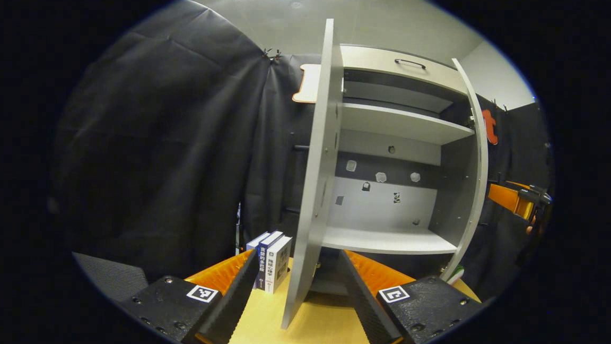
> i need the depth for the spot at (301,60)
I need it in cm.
81.8 centimetres or so.
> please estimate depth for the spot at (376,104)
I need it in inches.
25.8 inches from the camera.
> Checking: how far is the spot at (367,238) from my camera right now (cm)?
Depth: 47.7 centimetres.
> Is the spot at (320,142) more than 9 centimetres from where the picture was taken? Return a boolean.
True
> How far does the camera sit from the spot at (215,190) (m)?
Looks like 0.586 metres.
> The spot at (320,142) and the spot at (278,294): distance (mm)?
They're about 641 millimetres apart.
